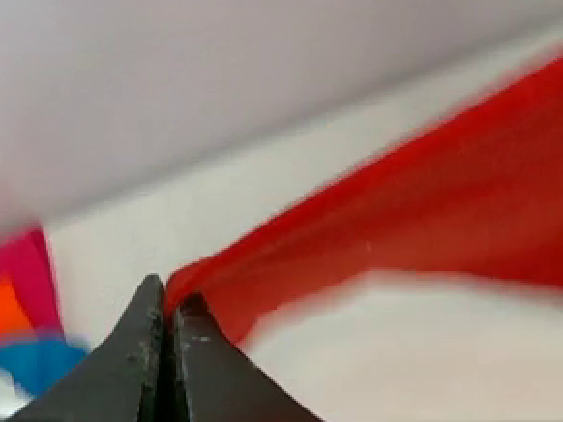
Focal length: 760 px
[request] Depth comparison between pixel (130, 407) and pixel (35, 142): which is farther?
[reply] Pixel (35, 142) is more distant.
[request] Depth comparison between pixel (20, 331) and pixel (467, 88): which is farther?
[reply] Pixel (467, 88) is more distant.
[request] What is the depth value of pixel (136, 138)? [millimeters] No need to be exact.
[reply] About 714 mm from the camera.
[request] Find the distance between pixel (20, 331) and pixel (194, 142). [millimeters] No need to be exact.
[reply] Best guess: 247 mm.
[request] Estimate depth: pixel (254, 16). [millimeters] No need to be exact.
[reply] The camera is 652 mm from pixel (254, 16).
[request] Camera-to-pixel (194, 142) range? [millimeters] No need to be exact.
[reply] About 743 mm.
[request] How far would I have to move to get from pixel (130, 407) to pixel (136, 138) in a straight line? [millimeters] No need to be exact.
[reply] My estimate is 650 mm.
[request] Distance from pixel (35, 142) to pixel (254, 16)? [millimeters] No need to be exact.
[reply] Straight line: 228 mm.
